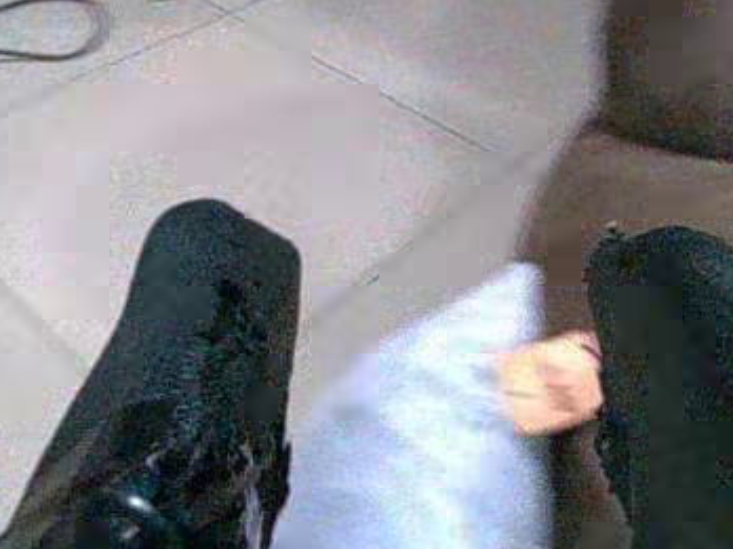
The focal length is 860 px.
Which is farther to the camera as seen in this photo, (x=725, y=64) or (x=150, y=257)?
(x=725, y=64)

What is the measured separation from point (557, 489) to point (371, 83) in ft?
2.85

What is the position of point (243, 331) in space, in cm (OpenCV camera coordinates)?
(-1.1, 0.5, 7.4)

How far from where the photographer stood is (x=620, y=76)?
480mm

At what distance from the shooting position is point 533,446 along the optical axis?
0.39 meters

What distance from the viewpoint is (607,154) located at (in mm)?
499

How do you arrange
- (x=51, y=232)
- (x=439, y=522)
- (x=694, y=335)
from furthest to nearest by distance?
(x=51, y=232) → (x=439, y=522) → (x=694, y=335)

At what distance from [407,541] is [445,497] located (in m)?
0.03

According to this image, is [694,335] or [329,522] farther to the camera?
[329,522]

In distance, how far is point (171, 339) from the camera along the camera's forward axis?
69 mm

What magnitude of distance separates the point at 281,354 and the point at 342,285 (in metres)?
0.83

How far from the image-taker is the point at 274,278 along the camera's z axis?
0.282 ft

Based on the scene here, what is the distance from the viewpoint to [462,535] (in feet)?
1.11

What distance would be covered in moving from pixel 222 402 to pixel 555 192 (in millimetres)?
449

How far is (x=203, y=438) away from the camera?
0.06 metres

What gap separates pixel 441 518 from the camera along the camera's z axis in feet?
1.12

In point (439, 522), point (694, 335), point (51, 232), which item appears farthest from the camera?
point (51, 232)

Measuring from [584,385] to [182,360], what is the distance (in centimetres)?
34.2

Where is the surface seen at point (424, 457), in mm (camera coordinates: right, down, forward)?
(25, 76, 365)

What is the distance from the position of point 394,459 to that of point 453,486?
2.8cm

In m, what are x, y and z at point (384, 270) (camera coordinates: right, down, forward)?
(0.020, -0.006, 0.928)

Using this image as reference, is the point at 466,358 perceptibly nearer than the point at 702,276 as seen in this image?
No

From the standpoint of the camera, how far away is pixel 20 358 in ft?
2.79
